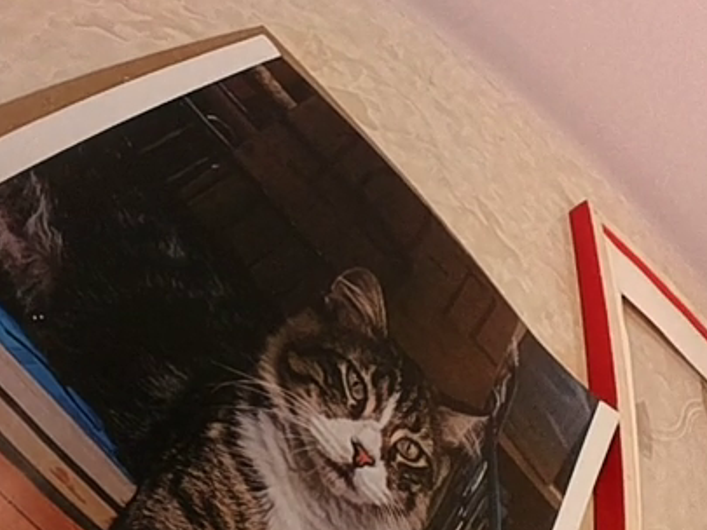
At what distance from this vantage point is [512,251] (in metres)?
0.382

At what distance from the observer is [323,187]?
0.290 metres

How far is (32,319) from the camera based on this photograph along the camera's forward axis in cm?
17.2

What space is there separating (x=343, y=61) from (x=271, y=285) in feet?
0.637

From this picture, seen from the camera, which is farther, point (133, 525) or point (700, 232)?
point (700, 232)

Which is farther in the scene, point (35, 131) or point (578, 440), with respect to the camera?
point (578, 440)

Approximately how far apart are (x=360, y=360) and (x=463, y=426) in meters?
0.060

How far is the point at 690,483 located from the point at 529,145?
0.297 metres

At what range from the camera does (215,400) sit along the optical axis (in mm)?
199

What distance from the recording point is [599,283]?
0.407 m

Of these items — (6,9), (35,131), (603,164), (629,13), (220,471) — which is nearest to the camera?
(220,471)

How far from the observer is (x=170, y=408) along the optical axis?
0.187 metres

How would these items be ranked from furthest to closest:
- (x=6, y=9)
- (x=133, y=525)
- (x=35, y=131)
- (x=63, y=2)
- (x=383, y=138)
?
1. (x=383, y=138)
2. (x=63, y=2)
3. (x=6, y=9)
4. (x=35, y=131)
5. (x=133, y=525)

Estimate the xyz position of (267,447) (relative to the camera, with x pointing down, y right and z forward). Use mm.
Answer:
(62, -29, 201)

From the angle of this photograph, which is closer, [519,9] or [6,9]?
[6,9]

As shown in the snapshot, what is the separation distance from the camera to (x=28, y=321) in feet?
0.562

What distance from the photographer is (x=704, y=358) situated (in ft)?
1.698

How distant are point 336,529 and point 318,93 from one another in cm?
22.6

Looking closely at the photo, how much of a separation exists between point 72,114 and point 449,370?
197 mm

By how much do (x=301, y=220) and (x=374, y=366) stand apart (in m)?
0.071

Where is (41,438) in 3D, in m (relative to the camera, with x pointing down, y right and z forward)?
(0.049, -0.089, 0.155)

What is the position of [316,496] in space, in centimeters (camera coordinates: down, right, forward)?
(8.0, -1.2, 20.3)

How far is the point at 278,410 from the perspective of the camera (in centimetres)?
21.2
